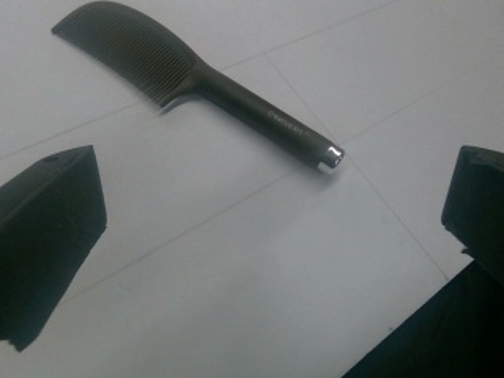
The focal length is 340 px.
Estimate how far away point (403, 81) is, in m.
0.267
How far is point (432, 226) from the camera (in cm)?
21.9
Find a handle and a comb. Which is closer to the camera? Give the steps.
Handle: pixel (296, 137), depth ≈ 21.2 cm
Comb: pixel (120, 37), depth ≈ 23.8 cm
Compare the depths: 21.2 < 23.8
Answer: handle
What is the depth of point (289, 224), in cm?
20.5
